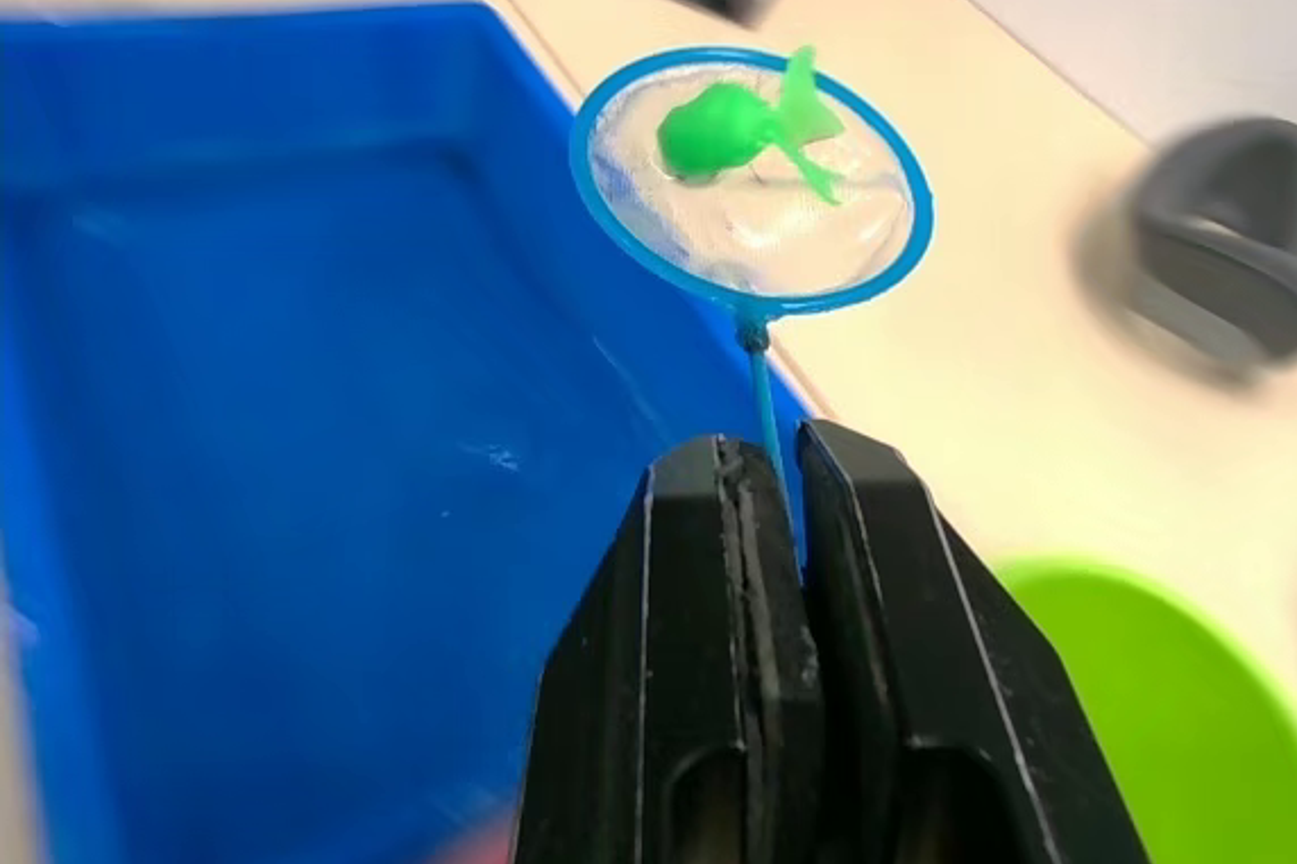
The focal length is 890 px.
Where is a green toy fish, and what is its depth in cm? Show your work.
Location: (717, 132)
Edges: (669, 111), (843, 127)
Apparent span = √((843 − 669)² + (127 − 111)²) = 175 px
Real span ≈ 3.6 cm
Distance from the camera = focal length × real span / apparent span = 890 × 3.6 / 175 = 18.3 cm
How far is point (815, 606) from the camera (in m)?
0.072
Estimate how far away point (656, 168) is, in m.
0.170
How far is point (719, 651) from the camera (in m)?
0.060
